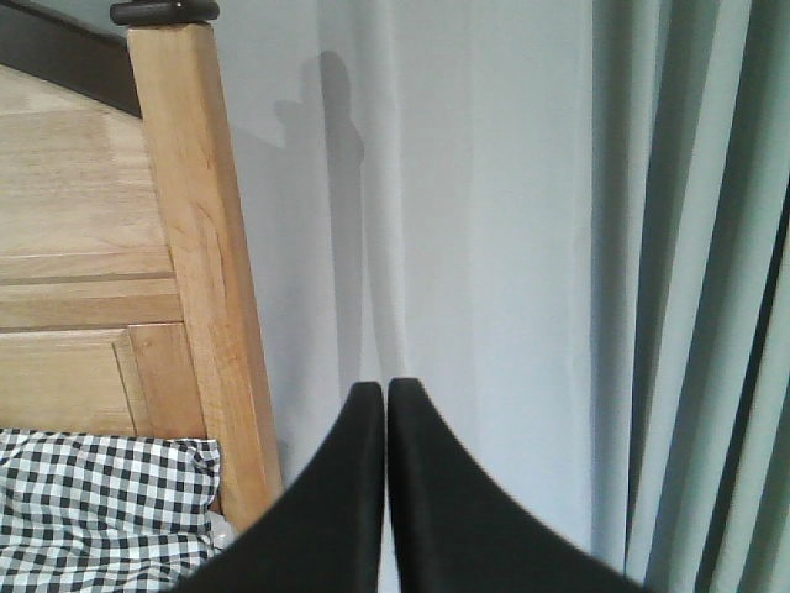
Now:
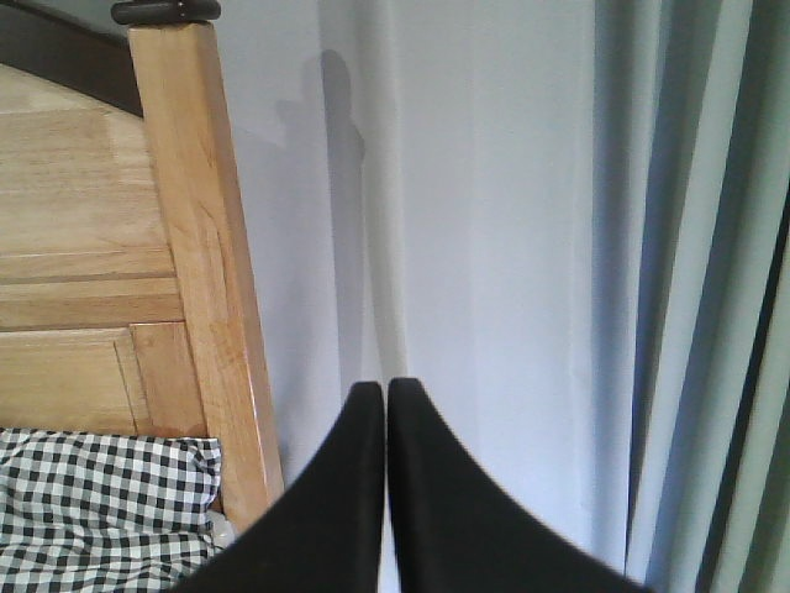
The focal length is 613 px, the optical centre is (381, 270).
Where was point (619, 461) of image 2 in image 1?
[618, 459]
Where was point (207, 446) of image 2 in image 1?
[207, 447]
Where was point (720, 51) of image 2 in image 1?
[719, 49]
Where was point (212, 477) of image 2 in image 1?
[212, 478]
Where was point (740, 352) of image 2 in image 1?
[739, 350]
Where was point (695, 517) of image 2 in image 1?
[695, 514]
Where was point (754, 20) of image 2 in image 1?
[753, 18]
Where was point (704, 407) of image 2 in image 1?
[703, 405]
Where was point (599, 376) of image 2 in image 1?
[598, 374]
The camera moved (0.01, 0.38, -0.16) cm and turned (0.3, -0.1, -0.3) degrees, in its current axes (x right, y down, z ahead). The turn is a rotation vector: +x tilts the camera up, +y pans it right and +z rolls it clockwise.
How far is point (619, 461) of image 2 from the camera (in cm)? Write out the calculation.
Same point in image 1: (618, 459)
Lens distortion: small
Corrected for the turn = (618, 459) rotated by (-0.3, 0.1, 0.3) degrees = (619, 464)
Shift in y = 464 − 461 = 3 px, too small to triangulate
Estimated depth ≈ 88.7 cm
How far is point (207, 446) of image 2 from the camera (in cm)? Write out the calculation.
Same point in image 1: (207, 447)
Lens distortion: small
Corrected for the turn = (207, 447) rotated by (-0.3, 0.1, 0.3) degrees = (207, 449)
Shift in y = 449 − 446 = 3 px, too small to triangulate
Estimated depth ≈ 68.8 cm
